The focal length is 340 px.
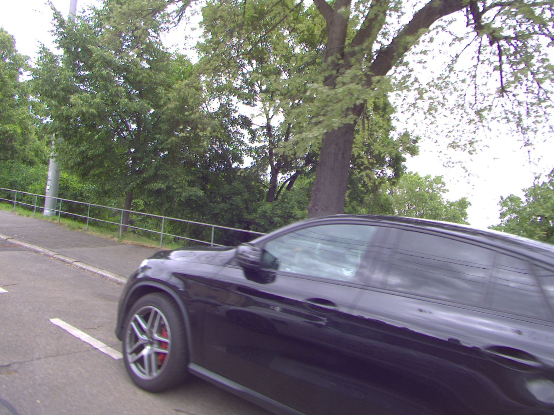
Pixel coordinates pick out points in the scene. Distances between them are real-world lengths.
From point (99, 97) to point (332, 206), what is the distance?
24.4 feet

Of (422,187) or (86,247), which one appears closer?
(86,247)

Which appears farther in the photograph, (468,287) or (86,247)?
(86,247)

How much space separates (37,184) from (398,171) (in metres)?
18.9

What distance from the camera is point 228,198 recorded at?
598 inches

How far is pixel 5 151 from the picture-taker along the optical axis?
21.3 metres

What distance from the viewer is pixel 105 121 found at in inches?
409

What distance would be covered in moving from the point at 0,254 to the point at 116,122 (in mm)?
5132

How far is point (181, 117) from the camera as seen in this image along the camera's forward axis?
36.1 feet

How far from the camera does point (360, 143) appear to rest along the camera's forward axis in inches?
328

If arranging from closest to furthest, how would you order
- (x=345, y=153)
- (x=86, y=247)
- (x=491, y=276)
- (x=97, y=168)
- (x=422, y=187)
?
(x=491, y=276) → (x=345, y=153) → (x=86, y=247) → (x=97, y=168) → (x=422, y=187)

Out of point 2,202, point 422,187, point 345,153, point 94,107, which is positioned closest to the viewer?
point 345,153

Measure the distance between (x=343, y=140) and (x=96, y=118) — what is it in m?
7.06

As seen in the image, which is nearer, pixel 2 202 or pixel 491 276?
pixel 491 276

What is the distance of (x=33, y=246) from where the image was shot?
8.94 meters

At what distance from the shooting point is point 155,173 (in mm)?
11416

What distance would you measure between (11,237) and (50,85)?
4285 millimetres

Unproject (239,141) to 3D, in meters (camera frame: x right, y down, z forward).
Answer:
(-1.93, -3.39, 18.54)

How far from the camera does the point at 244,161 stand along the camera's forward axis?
20218 millimetres

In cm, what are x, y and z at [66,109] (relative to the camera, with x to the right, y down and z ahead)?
(-563, -254, 971)

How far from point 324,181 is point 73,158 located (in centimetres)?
809

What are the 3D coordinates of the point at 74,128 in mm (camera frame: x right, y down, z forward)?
(-5910, -2222, 10535)

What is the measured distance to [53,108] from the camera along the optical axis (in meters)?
10.1
